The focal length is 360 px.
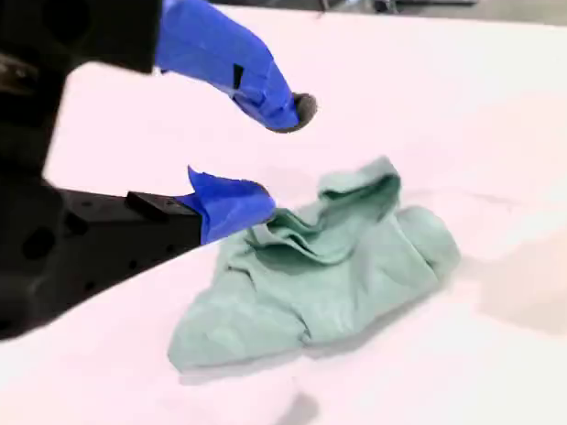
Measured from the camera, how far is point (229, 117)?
14.22 inches

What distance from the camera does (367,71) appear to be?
30.3 cm

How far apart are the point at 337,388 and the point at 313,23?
37.0 centimetres

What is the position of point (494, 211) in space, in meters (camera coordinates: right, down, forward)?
(0.112, -0.001, 0.188)

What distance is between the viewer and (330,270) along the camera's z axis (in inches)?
7.38

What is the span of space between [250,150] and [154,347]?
17.2cm

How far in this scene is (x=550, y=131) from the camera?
0.199 m

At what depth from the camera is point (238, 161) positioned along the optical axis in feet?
1.021

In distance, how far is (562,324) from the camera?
146mm

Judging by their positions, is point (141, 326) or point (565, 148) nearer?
point (565, 148)

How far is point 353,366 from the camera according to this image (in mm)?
176

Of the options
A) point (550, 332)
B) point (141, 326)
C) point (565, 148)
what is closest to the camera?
point (550, 332)

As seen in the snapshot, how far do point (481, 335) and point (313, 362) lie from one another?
0.268 ft

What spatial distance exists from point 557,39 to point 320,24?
23.0 cm

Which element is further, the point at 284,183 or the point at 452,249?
the point at 284,183

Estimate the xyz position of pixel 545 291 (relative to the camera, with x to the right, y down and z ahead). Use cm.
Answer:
(11.7, 3.5, 15.6)

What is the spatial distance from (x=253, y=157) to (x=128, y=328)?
16.3 cm

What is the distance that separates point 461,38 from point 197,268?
0.264 meters

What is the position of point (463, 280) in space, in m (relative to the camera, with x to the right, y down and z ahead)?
(0.089, 0.034, 0.175)

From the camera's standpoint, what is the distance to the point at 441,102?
0.811 feet

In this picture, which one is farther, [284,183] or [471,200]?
[284,183]

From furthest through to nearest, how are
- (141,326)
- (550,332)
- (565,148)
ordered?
(141,326) → (565,148) → (550,332)

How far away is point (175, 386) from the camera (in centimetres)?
21.5
